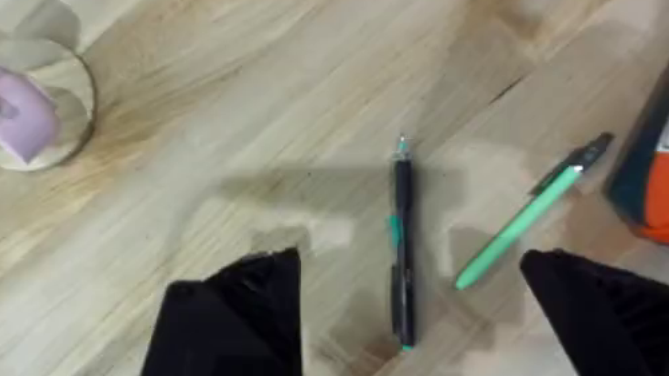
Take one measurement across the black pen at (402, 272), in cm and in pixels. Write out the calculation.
True size ≈ 14.6 cm
Edge pixels: (400, 138), (404, 348)
Size in the image = √((404 - 400)² + (348 - 138)²) = 210 px
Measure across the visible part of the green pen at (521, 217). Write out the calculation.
True size ≈ 14.7 cm
Edge pixels: (455, 284), (606, 133)
Size in the image = √((606 - 455)² + (284 - 133)²) = 214 px
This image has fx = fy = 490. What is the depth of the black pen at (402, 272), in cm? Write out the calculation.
Depth = focal length · true size / size in the image = 490 · 14.6 / 210 = 34.1 cm
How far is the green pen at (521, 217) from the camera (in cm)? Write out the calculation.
Depth = focal length · true size / size in the image = 490 · 14.7 / 214 = 33.7 cm
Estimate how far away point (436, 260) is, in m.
0.341
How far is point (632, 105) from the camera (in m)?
0.338
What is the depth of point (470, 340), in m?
0.337
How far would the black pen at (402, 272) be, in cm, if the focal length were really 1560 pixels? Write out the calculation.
Depth = focal length · true size / size in the image = 1560 · 14.6 / 210 = 108.5 cm
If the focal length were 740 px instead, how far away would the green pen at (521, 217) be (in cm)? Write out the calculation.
Depth = focal length · true size / size in the image = 740 · 14.7 / 214 = 50.8 cm
